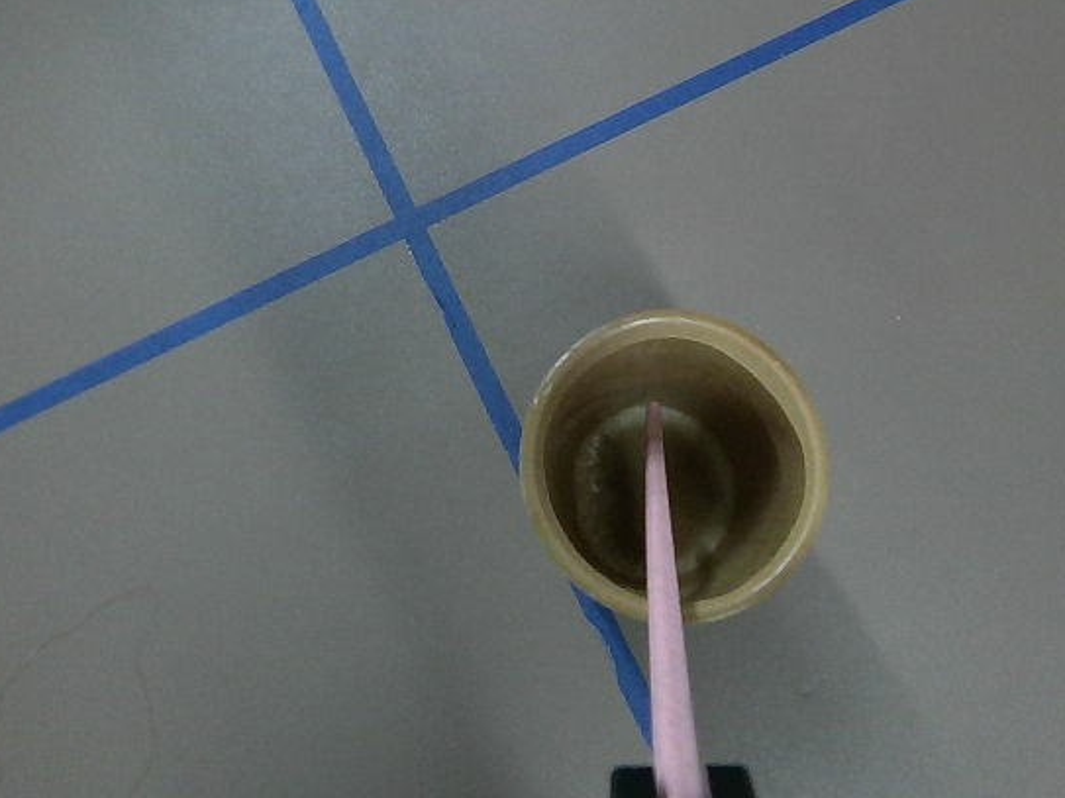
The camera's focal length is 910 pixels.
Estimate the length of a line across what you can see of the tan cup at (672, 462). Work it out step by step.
Actual span ≈ 8.2 cm
Endpoints: (604, 326), (744, 607)
Apparent span = √((744 - 604)² + (607 - 326)²) = 314 px
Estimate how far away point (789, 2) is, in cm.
40.8
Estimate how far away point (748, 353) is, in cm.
25.0
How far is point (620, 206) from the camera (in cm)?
38.7
